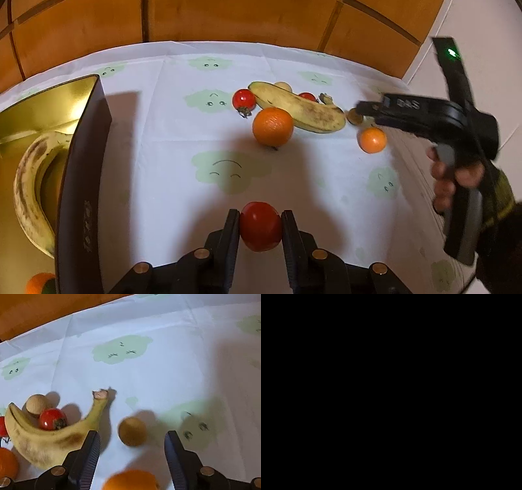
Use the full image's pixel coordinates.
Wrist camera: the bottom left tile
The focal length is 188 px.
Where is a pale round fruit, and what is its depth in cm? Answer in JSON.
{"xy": [35, 405], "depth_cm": 17.7}
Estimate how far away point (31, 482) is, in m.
0.070
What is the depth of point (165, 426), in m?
0.153
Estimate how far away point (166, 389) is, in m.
0.173
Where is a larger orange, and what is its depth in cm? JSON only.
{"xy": [0, 462], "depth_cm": 13.5}
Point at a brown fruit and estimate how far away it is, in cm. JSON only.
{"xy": [132, 431], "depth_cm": 13.8}
